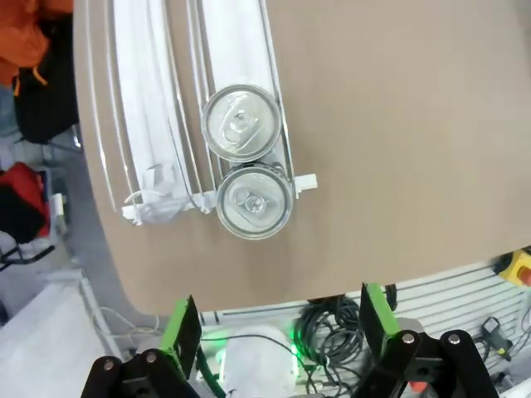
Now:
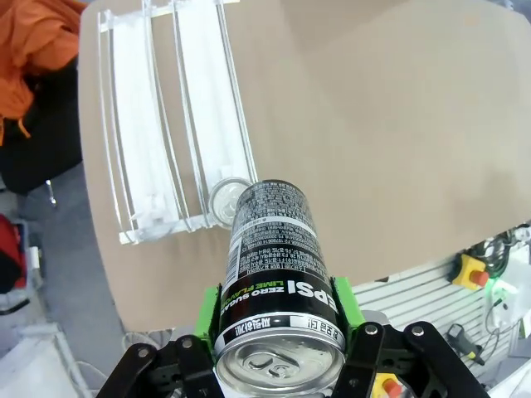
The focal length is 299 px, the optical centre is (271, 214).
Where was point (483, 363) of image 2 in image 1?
[509, 359]
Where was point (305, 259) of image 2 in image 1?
out of view
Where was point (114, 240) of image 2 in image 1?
[117, 216]
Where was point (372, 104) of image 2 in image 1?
[444, 61]
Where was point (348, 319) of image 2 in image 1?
on the gripper
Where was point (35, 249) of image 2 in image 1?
[59, 195]
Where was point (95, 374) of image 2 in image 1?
[118, 319]
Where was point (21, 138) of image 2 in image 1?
[37, 86]
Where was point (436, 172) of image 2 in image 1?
[508, 157]
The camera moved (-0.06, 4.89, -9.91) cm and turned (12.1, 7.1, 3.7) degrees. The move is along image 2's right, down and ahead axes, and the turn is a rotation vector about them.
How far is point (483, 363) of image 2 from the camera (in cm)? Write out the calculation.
Same point in image 1: (509, 359)
Lens distortion: too large to triangulate
Depth by eye ≈ 71.5 cm
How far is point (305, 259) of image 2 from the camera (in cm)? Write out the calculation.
Same point in image 1: out of view, so can't triangulate
Depth by eye ≈ 13.4 cm
